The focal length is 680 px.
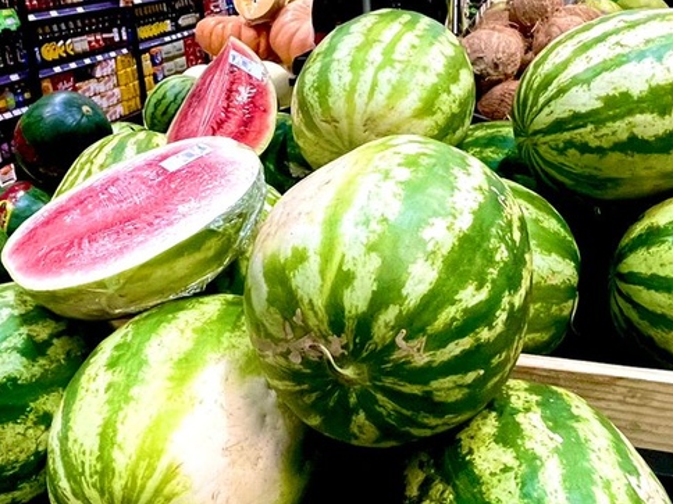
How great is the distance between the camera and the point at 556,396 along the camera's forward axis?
762mm

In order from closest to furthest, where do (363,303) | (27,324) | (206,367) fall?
(363,303) → (206,367) → (27,324)

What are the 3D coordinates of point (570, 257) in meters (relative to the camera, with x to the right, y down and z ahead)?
(0.33, 0.00, 1.00)

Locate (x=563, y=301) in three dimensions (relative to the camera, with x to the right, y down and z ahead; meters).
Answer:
(0.31, 0.06, 0.97)

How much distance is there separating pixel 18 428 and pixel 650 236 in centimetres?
88

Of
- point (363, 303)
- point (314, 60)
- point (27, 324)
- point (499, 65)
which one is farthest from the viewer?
point (499, 65)

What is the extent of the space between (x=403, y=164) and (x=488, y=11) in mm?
3101

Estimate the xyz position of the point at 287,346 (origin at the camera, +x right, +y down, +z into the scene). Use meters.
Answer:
(-0.05, 0.08, 0.64)

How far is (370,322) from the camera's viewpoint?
620 millimetres

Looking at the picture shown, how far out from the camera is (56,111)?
5.30 ft

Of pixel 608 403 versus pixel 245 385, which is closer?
pixel 245 385

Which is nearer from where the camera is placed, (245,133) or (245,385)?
(245,385)

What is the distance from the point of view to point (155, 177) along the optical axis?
3.38ft

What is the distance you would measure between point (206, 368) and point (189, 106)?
31.3 inches

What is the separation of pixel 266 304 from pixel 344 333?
0.28 feet

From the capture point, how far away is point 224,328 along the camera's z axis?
2.59 ft

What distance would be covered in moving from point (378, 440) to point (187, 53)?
7.98 metres

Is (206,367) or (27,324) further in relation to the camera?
(27,324)

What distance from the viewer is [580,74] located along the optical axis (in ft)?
3.47

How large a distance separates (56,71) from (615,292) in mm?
6130

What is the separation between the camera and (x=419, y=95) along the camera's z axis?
113 centimetres

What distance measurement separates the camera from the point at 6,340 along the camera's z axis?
878 mm

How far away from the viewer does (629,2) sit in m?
2.85
